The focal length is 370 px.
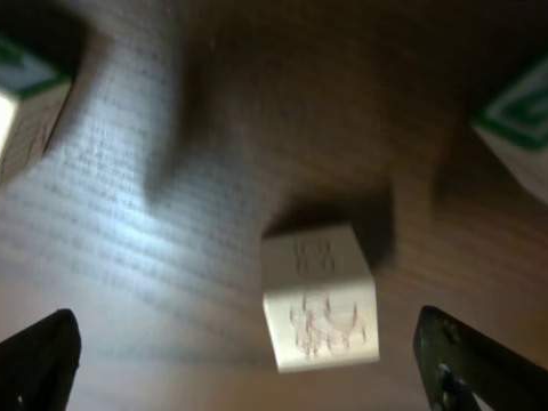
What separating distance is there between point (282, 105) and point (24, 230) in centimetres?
9.6

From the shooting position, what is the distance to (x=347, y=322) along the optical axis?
0.103m

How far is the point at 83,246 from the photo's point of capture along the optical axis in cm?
12.4

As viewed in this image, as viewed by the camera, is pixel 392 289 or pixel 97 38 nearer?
pixel 97 38

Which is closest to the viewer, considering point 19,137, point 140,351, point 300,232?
point 19,137

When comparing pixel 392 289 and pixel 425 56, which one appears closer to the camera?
pixel 425 56

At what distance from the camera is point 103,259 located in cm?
12.7

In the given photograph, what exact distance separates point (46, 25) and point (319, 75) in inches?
2.93

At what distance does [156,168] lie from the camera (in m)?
0.113

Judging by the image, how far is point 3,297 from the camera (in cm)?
13.3

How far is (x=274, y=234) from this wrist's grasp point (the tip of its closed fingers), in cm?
4.1

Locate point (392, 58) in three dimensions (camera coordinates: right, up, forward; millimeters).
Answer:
(32, 40, 103)

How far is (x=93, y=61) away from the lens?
9.7 cm

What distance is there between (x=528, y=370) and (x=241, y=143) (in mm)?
84

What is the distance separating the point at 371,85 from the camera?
0.106 metres

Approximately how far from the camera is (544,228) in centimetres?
13.2

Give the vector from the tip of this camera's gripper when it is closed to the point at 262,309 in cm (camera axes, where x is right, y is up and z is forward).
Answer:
(0.4, -0.5, 4.8)

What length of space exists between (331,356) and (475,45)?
0.308 feet

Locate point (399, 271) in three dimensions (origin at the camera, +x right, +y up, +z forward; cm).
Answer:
(4.4, -2.3, 13.7)

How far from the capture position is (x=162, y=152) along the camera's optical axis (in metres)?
0.111

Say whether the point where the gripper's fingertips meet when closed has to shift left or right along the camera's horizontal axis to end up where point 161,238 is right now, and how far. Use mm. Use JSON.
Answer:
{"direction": "left", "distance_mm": 30}

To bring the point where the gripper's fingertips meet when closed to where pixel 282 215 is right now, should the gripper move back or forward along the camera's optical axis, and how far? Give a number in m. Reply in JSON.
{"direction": "forward", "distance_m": 0.029}

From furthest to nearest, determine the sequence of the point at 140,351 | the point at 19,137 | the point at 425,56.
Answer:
the point at 140,351 > the point at 425,56 > the point at 19,137

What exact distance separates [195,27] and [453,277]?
0.121m

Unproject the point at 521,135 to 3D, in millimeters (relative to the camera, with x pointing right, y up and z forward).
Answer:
(58, 17, 92)

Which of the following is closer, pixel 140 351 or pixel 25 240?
pixel 25 240
